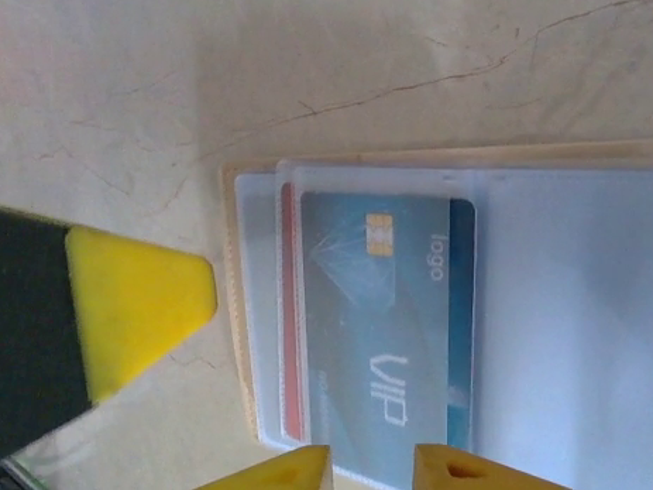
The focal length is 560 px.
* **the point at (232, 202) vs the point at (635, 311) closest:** The point at (635, 311)
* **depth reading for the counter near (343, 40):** 16 cm
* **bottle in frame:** No
